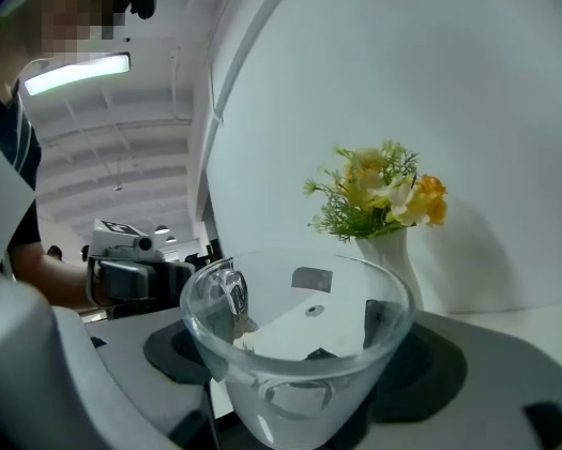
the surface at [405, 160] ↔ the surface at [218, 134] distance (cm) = 155
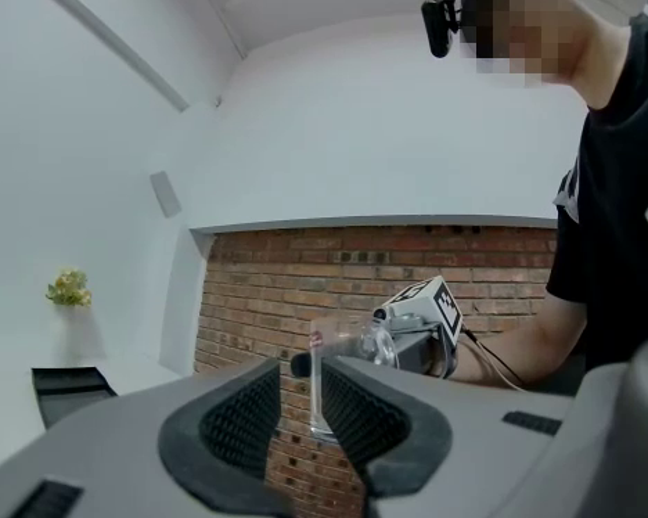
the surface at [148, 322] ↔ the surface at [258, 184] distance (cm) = 83
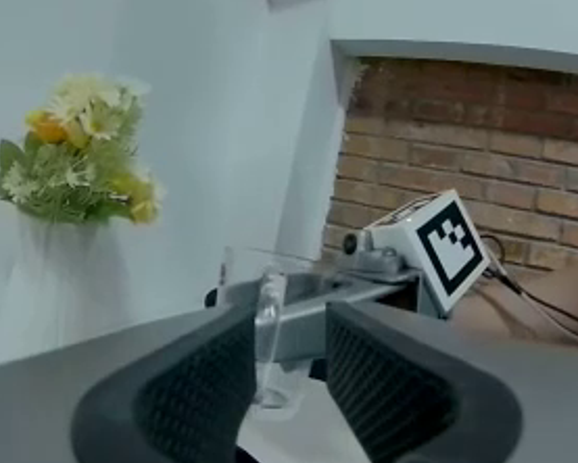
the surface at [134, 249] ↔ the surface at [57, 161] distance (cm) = 35
